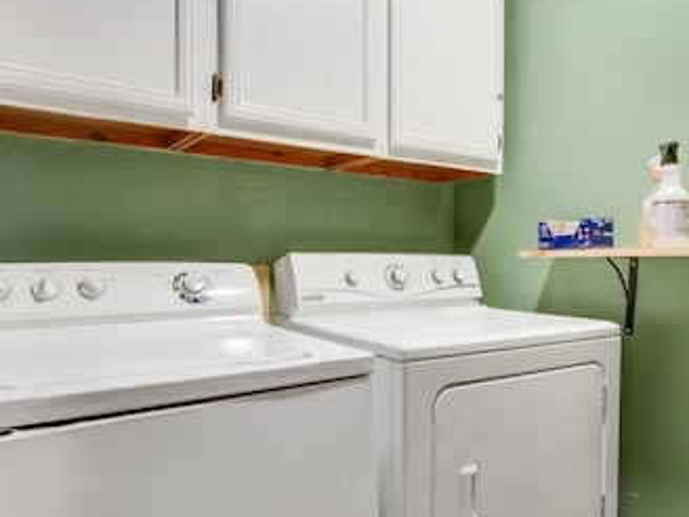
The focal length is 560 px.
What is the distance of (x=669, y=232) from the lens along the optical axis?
140 cm

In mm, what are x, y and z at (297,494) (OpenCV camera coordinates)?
(-84, 434, 1026)

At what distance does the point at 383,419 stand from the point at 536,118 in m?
1.32

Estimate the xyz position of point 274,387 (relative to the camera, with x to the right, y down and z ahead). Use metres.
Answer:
(-0.12, 0.23, 1.02)

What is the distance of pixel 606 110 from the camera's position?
1.78 meters

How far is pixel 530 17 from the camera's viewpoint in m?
2.03

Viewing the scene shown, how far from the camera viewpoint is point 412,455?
3.85 ft

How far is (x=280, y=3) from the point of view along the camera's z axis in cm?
154

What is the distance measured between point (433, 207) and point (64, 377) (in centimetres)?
167

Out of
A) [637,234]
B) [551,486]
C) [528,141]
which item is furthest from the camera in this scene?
[528,141]

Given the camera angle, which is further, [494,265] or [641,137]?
[494,265]

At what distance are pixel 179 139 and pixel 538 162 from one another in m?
1.23

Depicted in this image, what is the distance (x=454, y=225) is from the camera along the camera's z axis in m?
2.40

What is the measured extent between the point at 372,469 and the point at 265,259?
96 centimetres

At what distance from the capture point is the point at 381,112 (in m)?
1.73

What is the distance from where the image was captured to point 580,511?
4.79 ft

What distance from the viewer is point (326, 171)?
6.73 feet

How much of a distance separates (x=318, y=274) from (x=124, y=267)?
55 cm

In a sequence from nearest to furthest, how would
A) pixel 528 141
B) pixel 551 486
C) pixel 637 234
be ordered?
pixel 551 486
pixel 637 234
pixel 528 141

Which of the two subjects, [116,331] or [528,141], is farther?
[528,141]

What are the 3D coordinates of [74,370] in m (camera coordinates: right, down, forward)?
(-0.47, 0.20, 1.01)

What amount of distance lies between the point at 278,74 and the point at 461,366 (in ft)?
2.99
